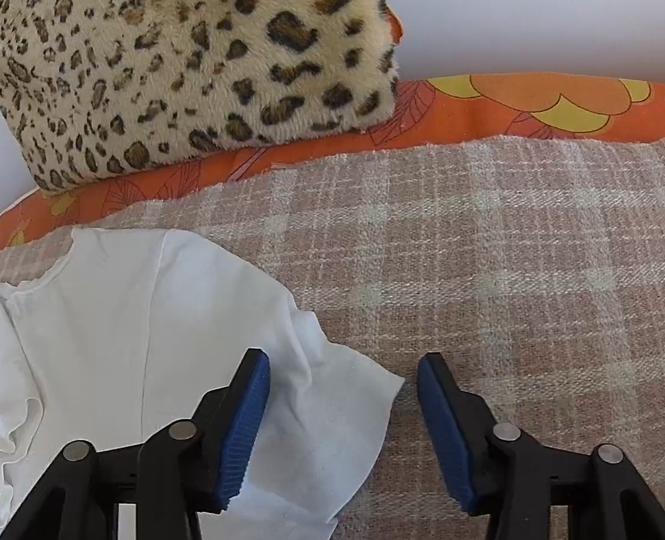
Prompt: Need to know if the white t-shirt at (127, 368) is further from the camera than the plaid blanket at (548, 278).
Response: yes

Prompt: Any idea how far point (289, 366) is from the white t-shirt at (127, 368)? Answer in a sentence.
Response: The estimated distance from the white t-shirt at (127, 368) to point (289, 366) is 9 cm.

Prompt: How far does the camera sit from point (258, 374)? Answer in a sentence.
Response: Point (258, 374) is at a depth of 11 cm.

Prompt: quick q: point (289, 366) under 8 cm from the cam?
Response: no

